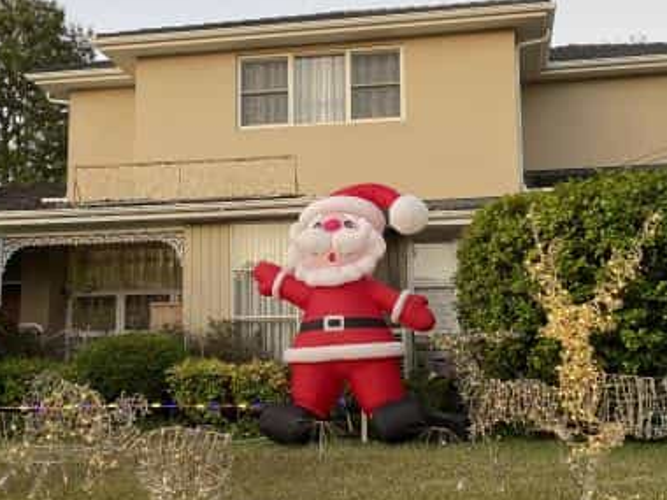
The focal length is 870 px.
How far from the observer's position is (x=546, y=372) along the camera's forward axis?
30.0 ft

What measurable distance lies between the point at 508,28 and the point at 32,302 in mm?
8860

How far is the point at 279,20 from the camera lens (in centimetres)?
1400

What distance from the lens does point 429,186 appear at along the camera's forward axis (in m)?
13.5

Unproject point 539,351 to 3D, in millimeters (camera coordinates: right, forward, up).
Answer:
(2127, 9117, -1052)

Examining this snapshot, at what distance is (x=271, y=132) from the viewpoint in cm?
1393

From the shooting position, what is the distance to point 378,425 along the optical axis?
26.9ft

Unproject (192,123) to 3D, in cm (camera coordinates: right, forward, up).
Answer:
(-231, 1416, 206)

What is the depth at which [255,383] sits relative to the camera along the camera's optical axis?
10576 mm

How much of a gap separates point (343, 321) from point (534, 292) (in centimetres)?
202

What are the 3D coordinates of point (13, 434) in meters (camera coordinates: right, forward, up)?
(-2.96, 7.96, -1.70)

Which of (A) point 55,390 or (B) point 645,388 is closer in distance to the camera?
(A) point 55,390

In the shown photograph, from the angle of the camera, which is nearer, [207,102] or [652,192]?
[652,192]

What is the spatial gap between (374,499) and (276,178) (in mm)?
8132

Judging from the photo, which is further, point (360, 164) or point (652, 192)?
point (360, 164)

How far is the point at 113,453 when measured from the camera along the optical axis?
5.20 m

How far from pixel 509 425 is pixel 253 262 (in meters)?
4.48

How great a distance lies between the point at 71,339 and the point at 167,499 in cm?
989

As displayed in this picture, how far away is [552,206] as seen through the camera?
367 inches

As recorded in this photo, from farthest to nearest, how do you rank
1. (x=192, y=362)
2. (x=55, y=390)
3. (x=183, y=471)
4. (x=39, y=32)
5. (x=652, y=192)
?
(x=39, y=32) → (x=192, y=362) → (x=652, y=192) → (x=55, y=390) → (x=183, y=471)

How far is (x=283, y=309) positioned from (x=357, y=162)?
291cm

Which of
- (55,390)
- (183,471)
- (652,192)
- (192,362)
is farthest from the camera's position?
(192,362)

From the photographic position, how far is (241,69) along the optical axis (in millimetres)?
14242
